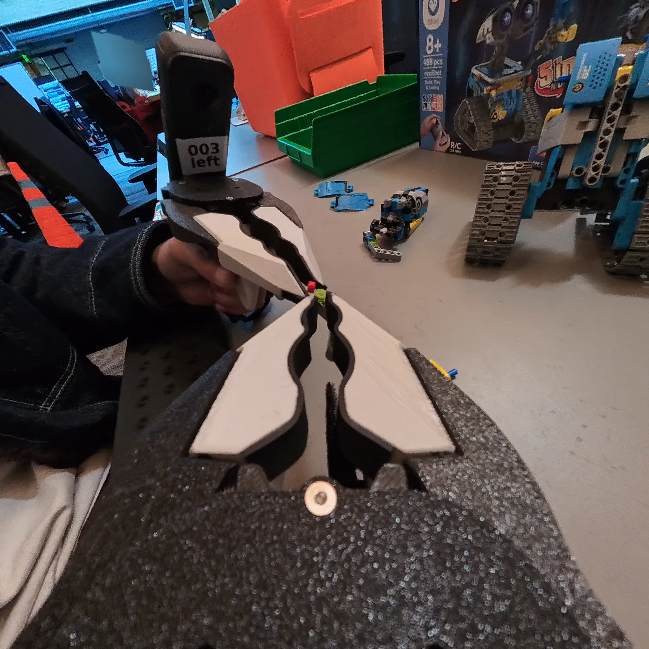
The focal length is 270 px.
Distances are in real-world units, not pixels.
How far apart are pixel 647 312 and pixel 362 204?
338 mm

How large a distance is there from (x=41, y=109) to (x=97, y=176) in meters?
3.29

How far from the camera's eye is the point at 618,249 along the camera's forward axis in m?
0.24

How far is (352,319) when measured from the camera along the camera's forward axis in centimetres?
11.1

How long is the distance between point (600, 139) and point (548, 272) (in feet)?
0.35

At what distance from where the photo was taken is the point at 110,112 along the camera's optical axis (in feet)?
7.59

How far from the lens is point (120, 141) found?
8.230 feet

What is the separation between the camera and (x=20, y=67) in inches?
152.32

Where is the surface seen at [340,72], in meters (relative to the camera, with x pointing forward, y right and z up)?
(0.633, 0.037, 0.585)

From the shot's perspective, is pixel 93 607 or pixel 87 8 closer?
pixel 93 607

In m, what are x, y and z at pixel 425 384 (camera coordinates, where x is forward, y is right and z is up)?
(0.081, 0.030, -0.018)

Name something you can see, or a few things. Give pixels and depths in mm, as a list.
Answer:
- green bin (347, 130): 505 mm
- small blue-and-grey built assembly (394, 224): 332 mm
- grey-tracked blue model (562, 183): 240 mm

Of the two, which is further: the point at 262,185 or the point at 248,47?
the point at 248,47

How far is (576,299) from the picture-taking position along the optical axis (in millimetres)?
238

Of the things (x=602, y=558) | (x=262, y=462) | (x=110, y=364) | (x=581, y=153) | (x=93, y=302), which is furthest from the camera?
(x=110, y=364)

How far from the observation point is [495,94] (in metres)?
0.39

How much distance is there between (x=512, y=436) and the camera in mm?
177

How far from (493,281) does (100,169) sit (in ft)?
4.96
